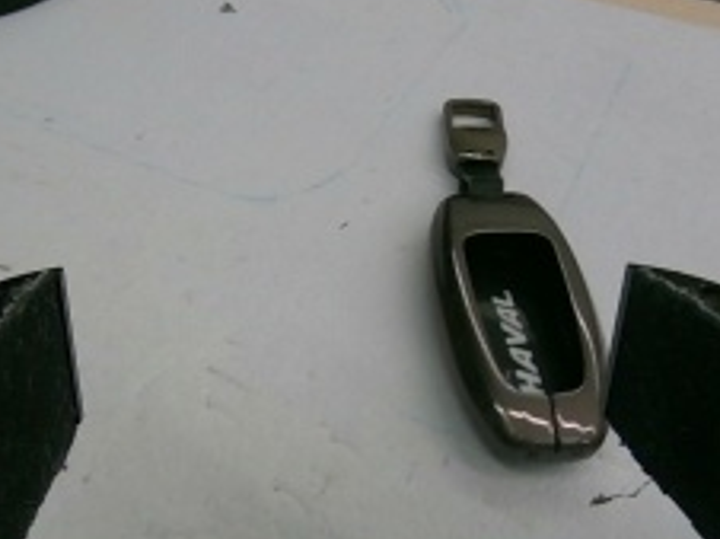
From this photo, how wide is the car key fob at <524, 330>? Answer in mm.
38 mm

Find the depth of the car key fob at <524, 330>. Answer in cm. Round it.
18 cm

